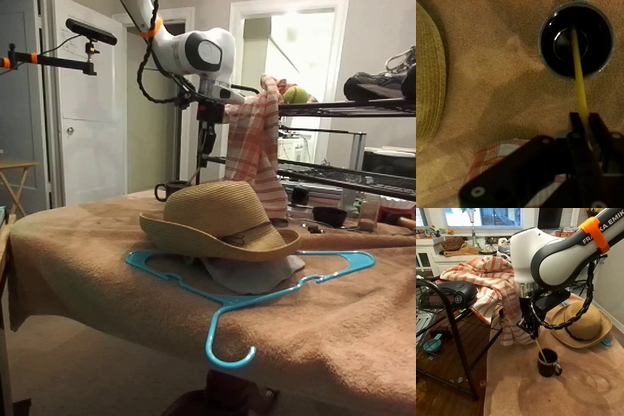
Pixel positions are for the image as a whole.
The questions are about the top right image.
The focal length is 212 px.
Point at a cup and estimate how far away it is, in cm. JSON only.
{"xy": [610, 40], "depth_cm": 20.4}
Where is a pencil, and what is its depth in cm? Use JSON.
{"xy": [579, 81], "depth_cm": 19.2}
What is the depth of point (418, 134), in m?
0.298
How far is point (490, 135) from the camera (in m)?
0.325
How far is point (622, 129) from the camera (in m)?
0.310
